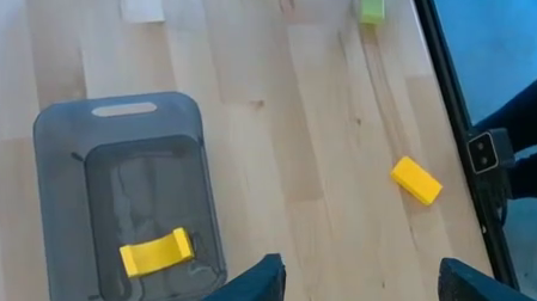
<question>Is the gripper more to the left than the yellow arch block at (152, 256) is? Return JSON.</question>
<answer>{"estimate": false}</answer>
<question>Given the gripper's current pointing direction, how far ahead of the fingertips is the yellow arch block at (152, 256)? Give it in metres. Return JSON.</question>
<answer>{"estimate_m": 0.254}</answer>
